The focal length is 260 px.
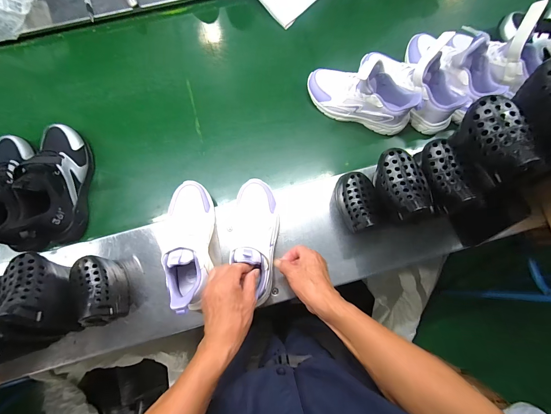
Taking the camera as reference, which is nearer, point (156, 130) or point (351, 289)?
point (156, 130)

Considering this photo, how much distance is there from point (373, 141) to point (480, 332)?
1.424 metres

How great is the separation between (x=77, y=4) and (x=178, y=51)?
26.7 cm

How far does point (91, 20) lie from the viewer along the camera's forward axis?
2.138 ft

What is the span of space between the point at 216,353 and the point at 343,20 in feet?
2.758

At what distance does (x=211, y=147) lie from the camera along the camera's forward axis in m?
0.639

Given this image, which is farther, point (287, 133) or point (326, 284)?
point (287, 133)

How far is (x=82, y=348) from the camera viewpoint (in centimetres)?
52.8

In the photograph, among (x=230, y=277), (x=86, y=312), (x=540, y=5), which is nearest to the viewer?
(x=230, y=277)

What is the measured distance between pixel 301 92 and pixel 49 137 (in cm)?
59.0

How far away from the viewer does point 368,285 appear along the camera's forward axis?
107.5 cm

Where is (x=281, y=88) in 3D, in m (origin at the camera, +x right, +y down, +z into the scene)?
(0.016, -0.302, 0.668)

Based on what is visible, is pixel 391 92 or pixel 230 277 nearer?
pixel 230 277

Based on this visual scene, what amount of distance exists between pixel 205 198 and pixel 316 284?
0.289 metres

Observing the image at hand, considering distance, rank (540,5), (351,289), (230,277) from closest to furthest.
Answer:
(230,277) < (540,5) < (351,289)

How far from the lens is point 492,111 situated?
0.428 metres

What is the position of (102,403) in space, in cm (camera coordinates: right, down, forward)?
(-62.8, 71.2, 93.9)

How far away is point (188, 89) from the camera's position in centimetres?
65.9

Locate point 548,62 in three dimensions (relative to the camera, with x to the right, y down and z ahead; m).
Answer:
(0.435, -0.229, 0.419)

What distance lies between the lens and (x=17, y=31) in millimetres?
648

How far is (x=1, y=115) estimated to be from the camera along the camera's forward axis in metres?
0.649

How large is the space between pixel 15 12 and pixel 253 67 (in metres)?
0.570

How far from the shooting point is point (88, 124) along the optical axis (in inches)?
25.38
